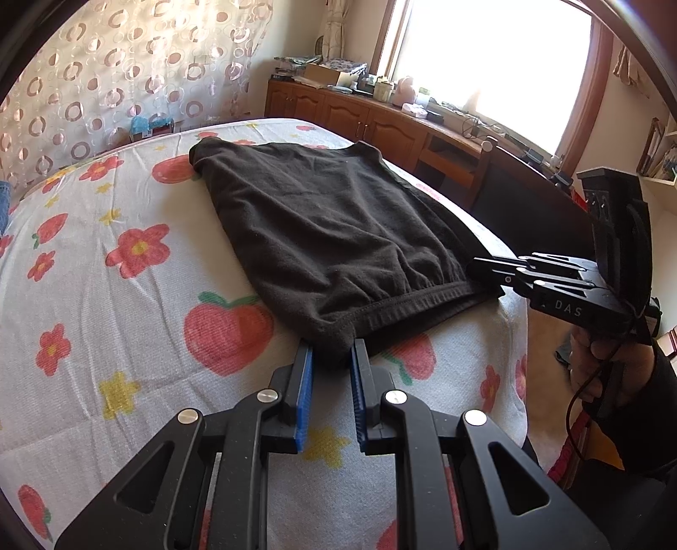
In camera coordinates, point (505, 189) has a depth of five hundred thirty-two millimetres.
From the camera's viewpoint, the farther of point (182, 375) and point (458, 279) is point (458, 279).
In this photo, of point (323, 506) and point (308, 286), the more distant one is point (308, 286).
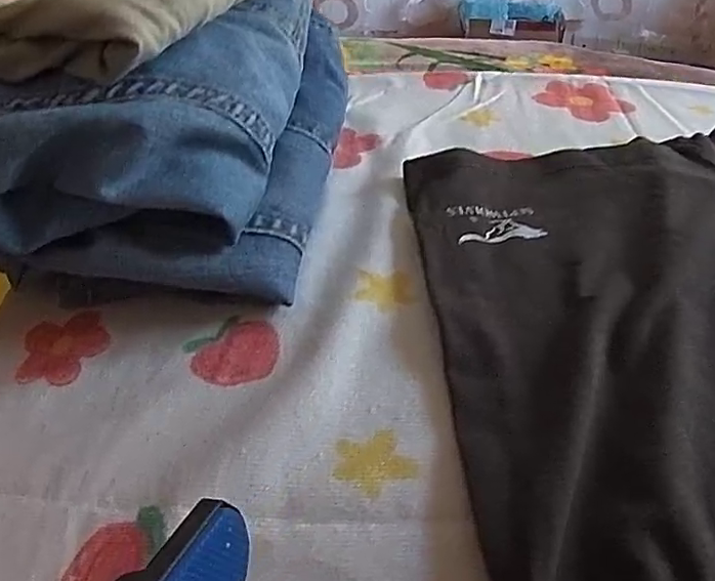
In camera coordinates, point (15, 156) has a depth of one hundred eighty-one millimetres.
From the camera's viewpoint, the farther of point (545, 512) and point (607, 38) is point (607, 38).
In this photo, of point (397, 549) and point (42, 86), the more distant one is point (42, 86).
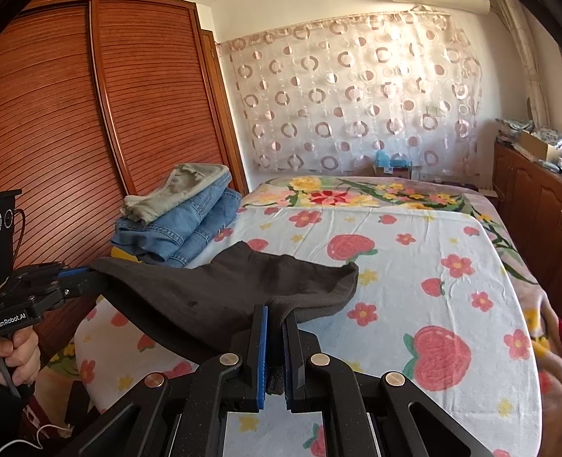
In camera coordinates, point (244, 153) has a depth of two thousand three hundred seventy-seven millimetres.
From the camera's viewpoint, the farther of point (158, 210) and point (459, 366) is point (158, 210).
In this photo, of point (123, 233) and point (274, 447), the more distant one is point (123, 233).
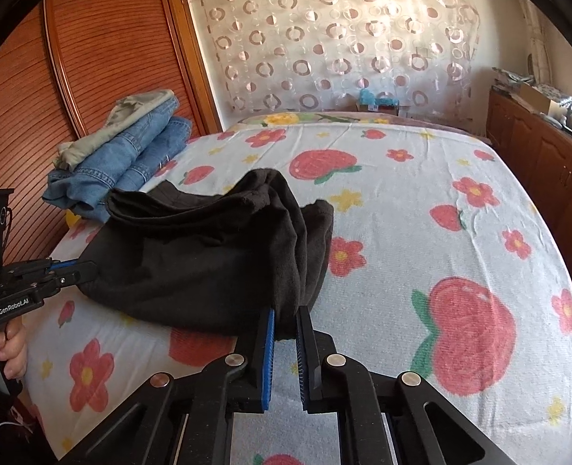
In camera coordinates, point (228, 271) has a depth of one hundred fifty-one millimetres.
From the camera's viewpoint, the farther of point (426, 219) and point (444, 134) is point (444, 134).
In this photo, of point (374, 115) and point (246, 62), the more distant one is point (246, 62).
